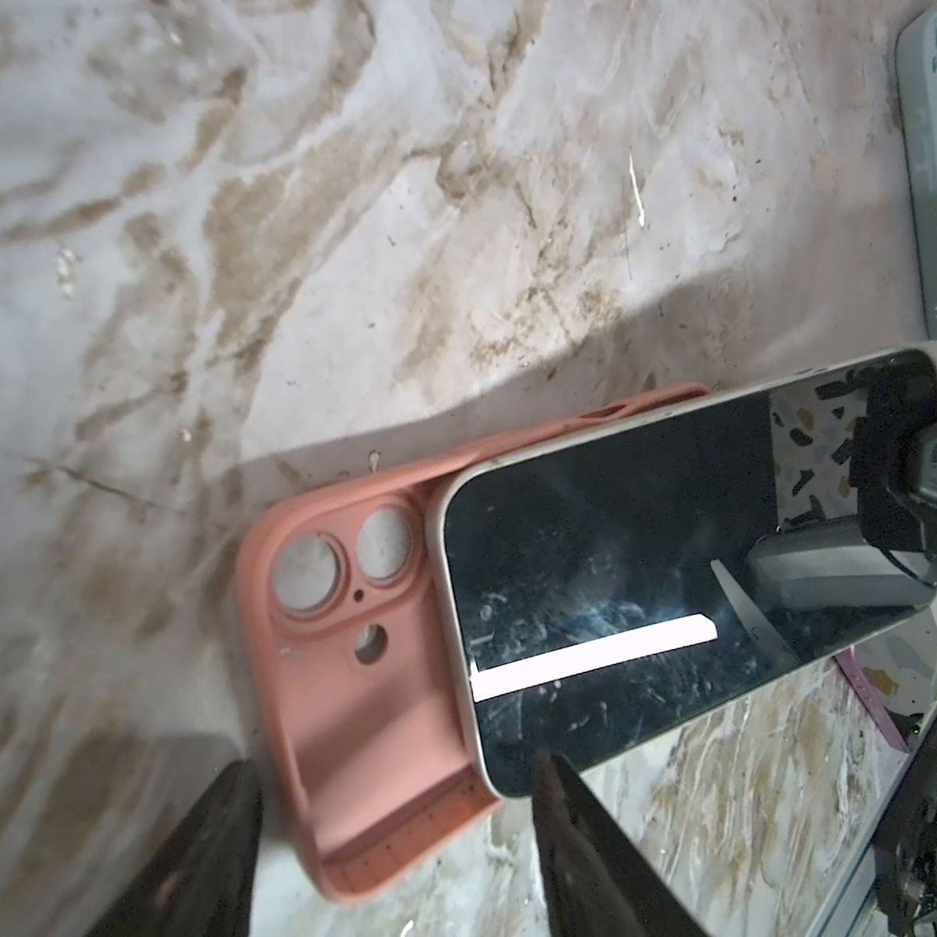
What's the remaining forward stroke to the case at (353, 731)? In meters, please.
Around 0.014 m
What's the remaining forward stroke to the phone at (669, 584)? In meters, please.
Around 0.043 m
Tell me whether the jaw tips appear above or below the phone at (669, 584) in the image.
Below
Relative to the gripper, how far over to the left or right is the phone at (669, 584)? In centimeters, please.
Right 6.8 cm
